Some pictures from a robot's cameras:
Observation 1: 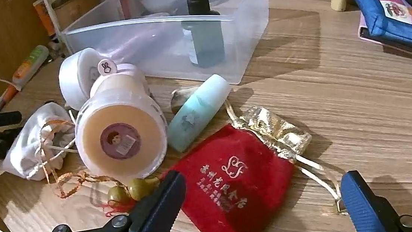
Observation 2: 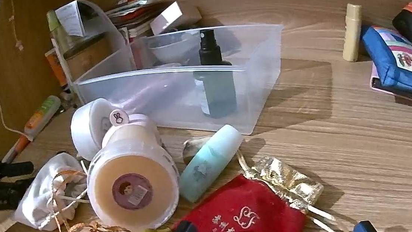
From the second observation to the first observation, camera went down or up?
down
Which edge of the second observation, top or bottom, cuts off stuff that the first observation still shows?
bottom
